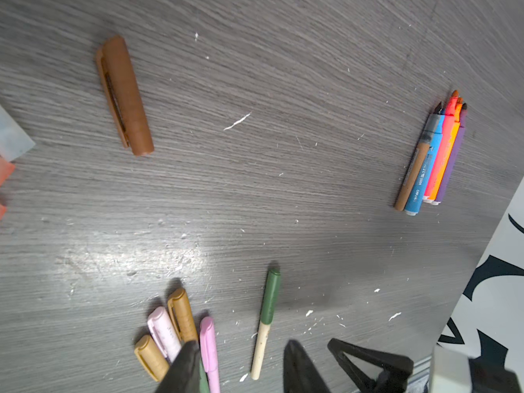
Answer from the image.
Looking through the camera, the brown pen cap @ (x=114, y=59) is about 13.6 cm away.
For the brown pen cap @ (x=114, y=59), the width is 1.9 cm.
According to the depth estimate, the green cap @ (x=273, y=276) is 25.8 cm from the camera.
